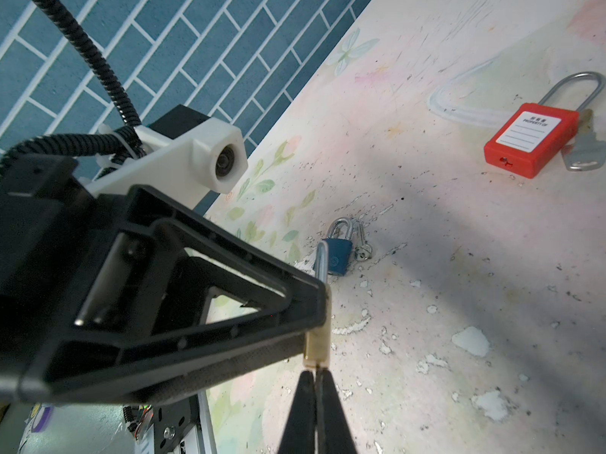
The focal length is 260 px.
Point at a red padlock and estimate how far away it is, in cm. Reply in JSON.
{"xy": [539, 128], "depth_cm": 19.1}
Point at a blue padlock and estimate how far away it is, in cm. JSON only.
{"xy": [340, 244], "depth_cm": 26.6}
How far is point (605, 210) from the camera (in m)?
0.165
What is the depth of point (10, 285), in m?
0.063
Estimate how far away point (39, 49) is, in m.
0.373
